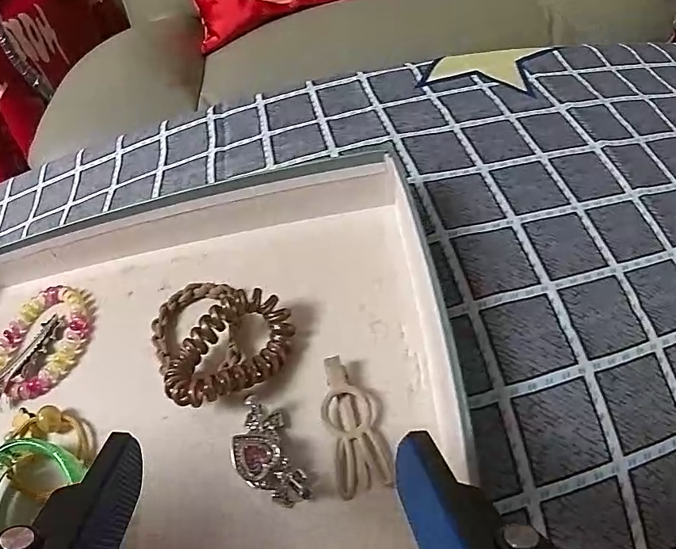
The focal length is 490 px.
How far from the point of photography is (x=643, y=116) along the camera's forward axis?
27.5 cm

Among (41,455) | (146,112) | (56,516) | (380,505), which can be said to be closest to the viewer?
(56,516)

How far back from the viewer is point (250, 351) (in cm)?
20.6

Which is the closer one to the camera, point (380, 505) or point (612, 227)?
point (380, 505)

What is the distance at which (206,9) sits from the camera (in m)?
0.71

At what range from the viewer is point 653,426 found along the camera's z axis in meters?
0.16

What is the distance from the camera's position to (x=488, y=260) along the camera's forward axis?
223 millimetres

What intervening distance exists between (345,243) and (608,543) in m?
0.18

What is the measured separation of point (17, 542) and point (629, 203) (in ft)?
0.94

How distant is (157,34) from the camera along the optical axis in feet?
2.42

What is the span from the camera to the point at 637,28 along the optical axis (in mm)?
526

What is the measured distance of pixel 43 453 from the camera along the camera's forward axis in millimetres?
177

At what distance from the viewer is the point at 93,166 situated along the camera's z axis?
347 millimetres

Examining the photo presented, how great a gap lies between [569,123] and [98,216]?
0.29 meters

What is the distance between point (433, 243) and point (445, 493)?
0.517 ft

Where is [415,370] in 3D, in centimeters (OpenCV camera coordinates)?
(3.2, 3.8, 19.3)

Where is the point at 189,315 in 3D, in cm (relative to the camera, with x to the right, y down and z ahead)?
(-7.1, 1.9, 22.6)

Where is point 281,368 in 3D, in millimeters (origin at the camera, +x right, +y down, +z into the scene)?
(-23, 39, 201)

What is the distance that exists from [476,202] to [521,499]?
149 millimetres

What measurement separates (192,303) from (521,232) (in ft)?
0.54

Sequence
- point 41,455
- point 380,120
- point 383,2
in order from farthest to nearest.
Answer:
point 383,2 > point 380,120 > point 41,455

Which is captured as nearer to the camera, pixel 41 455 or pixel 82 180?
pixel 41 455

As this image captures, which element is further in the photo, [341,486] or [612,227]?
[612,227]
